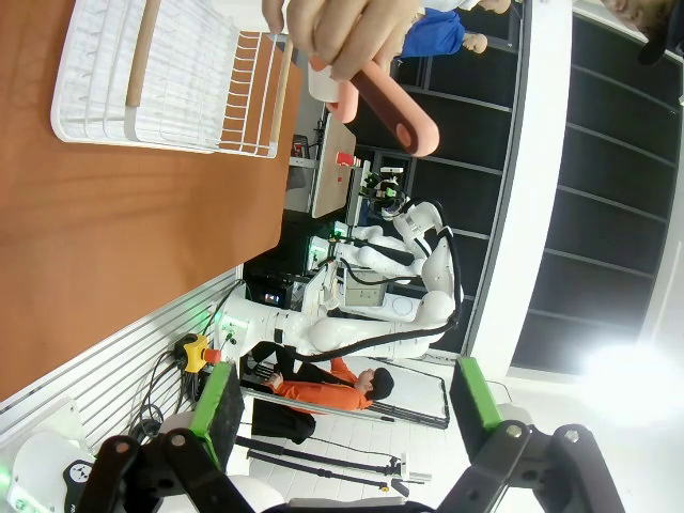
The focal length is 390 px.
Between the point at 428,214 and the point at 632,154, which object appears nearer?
the point at 428,214

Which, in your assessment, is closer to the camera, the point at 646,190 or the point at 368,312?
the point at 368,312

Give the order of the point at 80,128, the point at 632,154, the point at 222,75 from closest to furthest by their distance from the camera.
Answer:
the point at 80,128 → the point at 222,75 → the point at 632,154

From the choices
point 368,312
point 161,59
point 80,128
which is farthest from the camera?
point 368,312

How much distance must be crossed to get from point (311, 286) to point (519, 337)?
3.259m

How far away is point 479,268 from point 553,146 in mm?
1724

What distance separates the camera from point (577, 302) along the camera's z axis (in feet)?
13.771

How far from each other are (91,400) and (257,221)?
2.136 feet

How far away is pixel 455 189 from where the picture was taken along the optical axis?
4567mm

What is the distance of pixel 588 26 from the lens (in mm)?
3601

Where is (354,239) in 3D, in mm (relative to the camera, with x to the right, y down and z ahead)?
(104, -174, 2952)

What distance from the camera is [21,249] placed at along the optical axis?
31.1cm

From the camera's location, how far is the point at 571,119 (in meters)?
3.890

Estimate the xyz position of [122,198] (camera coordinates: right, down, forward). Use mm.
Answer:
(-304, -90, 477)

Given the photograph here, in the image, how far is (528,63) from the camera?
12.344 ft

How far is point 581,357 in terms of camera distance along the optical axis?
14.001ft

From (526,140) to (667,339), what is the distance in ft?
9.636

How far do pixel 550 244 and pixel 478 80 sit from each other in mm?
2220

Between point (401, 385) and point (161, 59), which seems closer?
point (161, 59)

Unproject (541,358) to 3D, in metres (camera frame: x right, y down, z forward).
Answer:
(2.554, 1.219, 4.382)

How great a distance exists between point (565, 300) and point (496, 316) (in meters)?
0.979

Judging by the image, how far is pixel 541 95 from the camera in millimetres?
3788

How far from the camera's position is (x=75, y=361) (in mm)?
514
